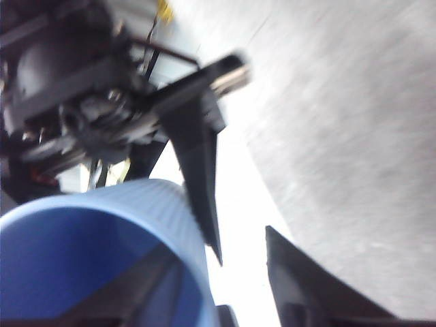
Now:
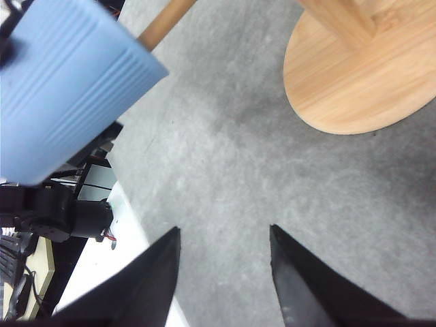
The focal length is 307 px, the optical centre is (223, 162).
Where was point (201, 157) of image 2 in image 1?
[355, 54]
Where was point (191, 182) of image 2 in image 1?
[330, 92]
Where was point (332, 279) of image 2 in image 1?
on the gripper
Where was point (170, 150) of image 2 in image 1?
[293, 41]
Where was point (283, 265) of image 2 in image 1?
on the gripper
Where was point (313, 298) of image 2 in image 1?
on the gripper
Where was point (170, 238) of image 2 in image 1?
on the gripper
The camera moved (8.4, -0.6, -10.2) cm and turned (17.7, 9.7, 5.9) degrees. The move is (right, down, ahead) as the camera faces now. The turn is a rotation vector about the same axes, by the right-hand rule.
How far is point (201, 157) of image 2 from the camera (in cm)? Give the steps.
In image 1: (355, 54)
Lens distortion: small
With the camera's turn undone = (355, 54) rotated by (-17.7, -9.7, -5.9) degrees = (285, 147)
Parallax in x = 285 - 201 = 84 px
Pixels from centre = 285 - 223 = 62 px
Depth = (focal length * move right - pixels from centre * move ahead) / parallax = (307 * 8.4 - 62 * (-10.2)) / 84 = (2578.8 - (-632.4)) / 84 = 3211.2 / 84 = 38.2 cm
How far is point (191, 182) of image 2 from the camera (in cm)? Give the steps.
In image 1: (330, 92)
Lens distortion: small
With the camera's turn undone = (330, 92) rotated by (-17.7, -9.7, -5.9) degrees = (270, 182)
Parallax in x = 270 - 191 = 79 px
Pixels from centre = 270 - 223 = 47 px
Depth = (focal length * move right - pixels from centre * move ahead) / parallax = (307 * 8.4 - 47 * (-10.2)) / 79 = (2578.8 - (-479.4)) / 79 = 3058.2 / 79 = 38.7 cm
